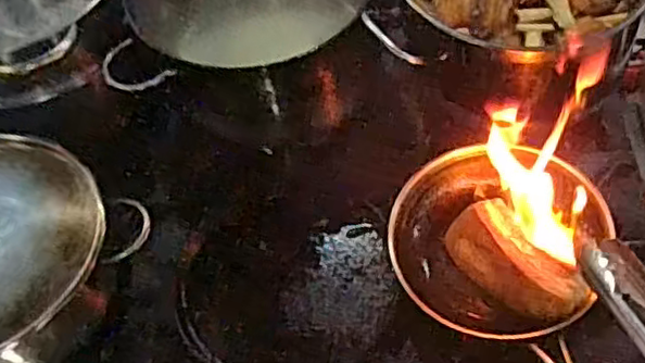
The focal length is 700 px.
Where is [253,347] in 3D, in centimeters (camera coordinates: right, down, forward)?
(-7.0, 18.1, 78.5)

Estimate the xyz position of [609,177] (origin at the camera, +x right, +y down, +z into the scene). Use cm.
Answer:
(37.3, -0.6, 86.4)

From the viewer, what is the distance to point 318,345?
0.784m

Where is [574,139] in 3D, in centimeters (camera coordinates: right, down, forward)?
(32.8, -5.5, 87.5)

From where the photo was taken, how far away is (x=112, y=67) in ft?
2.744

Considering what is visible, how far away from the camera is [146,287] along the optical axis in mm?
833

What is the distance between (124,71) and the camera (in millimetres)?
851

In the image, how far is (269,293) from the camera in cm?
80.7

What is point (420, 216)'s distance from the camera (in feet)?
2.604

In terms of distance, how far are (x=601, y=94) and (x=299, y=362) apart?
1.621 feet

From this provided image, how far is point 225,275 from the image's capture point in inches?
32.65

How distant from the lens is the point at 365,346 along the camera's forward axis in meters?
0.779

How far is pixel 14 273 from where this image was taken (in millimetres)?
747
